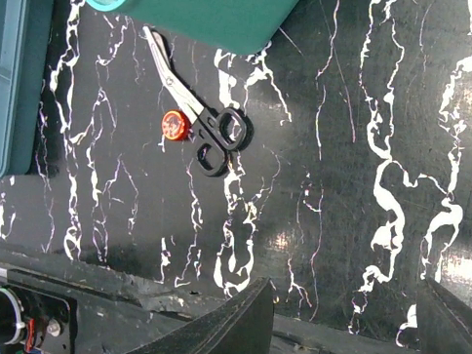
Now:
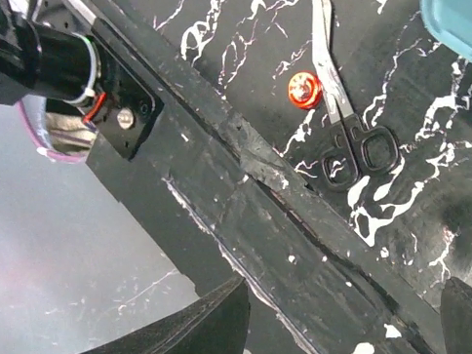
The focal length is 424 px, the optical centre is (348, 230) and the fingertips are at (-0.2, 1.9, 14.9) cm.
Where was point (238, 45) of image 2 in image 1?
[99, 227]
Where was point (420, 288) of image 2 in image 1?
[294, 312]
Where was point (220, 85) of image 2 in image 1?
[103, 261]
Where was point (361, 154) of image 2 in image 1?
[205, 247]
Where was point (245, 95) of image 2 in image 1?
[119, 256]
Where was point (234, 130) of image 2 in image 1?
[130, 286]
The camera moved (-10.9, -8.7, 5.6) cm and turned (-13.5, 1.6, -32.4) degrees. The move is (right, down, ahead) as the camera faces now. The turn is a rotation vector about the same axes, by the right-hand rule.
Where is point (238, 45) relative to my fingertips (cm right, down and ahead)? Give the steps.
In image 1: (99, 227)
Lens distortion: small
With the camera's turn undone = (99, 227) rotated by (13.5, -1.6, 32.4) degrees = (138, -21)
Parallax in x = 138 - 238 = -100 px
Pixels from centre = 138 - 348 = -210 px
Depth = (focal length * move right - pixels from centre * move ahead) / parallax = (424 * (-10.9) - (-210) * 5.6) / (-100) = (-4621.6 - (-1176)) / (-100) = -3445.6 / (-100) = 34.5 cm
Right of the camera = (x - centre x) * depth / focal length = (238 - 348) * 34.5 / 424 = -9.0 cm
Down from the camera = (y - centre y) * depth / focal length = (45 - 230) * 34.5 / 424 = -15.1 cm
Offset = (right, down, depth) - fingertips = (-9.0, -15.1, 34.5) - (-0.2, 1.9, 14.9) = (-8.8, -17.0, 19.6) cm
Would the fingertips close on that exact spot? no
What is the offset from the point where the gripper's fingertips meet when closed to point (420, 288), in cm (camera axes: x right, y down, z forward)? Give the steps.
In image 1: (294, 312)
Lens distortion: small
With the camera's turn undone = (294, 312) rotated by (13.5, -1.6, 32.4) degrees = (275, 172)
Parallax in x = 275 - 420 = -145 px
Pixels from centre = 275 - 348 = -73 px
Depth = (focal length * move right - pixels from centre * move ahead) / parallax = (424 * (-10.9) - (-73) * 5.6) / (-145) = (-4621.6 - (-408.8)) / (-145) = -4212.8 / (-145) = 29.1 cm
Right of the camera = (x - centre x) * depth / focal length = (420 - 348) * 29.1 / 424 = 4.9 cm
Down from the camera = (y - centre y) * depth / focal length = (288 - 230) * 29.1 / 424 = 4.0 cm
Offset = (right, down, depth) - fingertips = (4.9, 4.0, 29.1) - (-0.2, 1.9, 14.9) = (5.1, 2.1, 14.2) cm
Would the fingertips close on that exact spot? no
